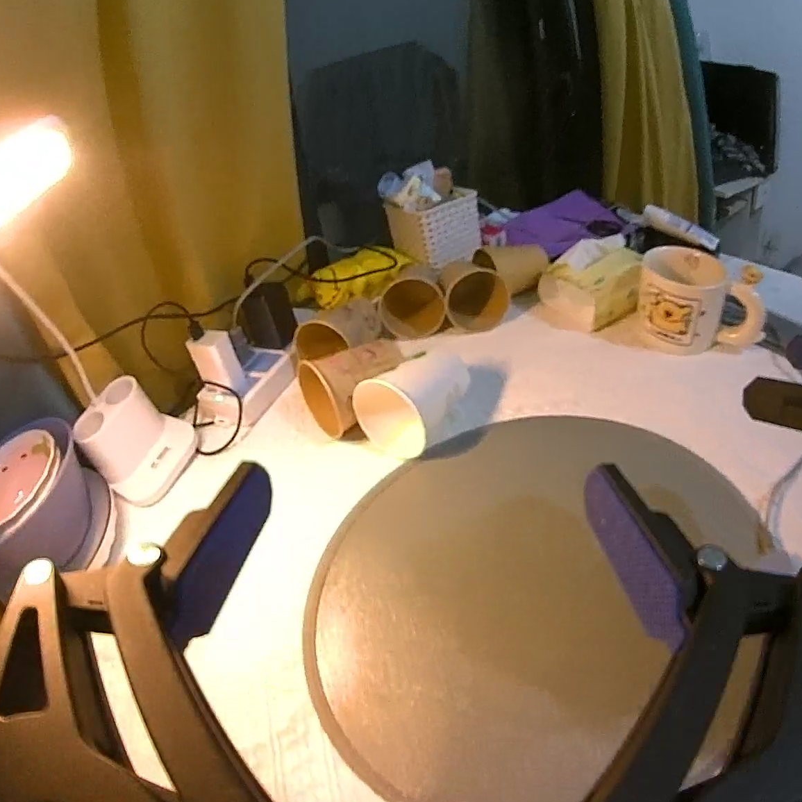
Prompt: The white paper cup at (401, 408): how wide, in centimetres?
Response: Just about 6.4 centimetres.

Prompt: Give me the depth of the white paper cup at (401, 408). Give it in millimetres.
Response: Roughly 316 millimetres.

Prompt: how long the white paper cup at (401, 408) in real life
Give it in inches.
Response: That's around 3.8 inches.

